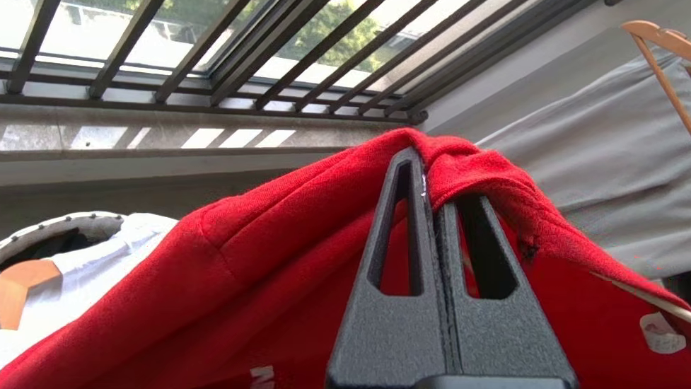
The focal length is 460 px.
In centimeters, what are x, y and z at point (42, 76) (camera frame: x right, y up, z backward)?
(-56.5, 22.3, -89.7)

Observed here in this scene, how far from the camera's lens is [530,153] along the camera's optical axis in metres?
0.907

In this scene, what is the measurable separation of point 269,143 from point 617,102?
869 millimetres

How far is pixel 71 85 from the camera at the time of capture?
0.941 metres

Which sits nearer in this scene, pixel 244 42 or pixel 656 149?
pixel 656 149

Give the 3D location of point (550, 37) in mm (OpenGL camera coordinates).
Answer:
(609, 466, -1296)

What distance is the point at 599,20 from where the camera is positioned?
1186 millimetres

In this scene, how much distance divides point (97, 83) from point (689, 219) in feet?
3.634

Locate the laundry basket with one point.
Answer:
[25, 233]

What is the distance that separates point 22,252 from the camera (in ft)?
2.724

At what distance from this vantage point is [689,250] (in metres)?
0.707

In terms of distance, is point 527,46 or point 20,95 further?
point 527,46

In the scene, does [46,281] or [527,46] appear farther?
[527,46]

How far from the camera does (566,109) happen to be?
0.859 meters

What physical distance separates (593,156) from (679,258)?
22.6cm

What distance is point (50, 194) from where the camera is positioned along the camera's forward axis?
3.878ft

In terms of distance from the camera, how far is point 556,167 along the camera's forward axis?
34.27 inches

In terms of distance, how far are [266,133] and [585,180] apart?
829 mm

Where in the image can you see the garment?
(485, 180)
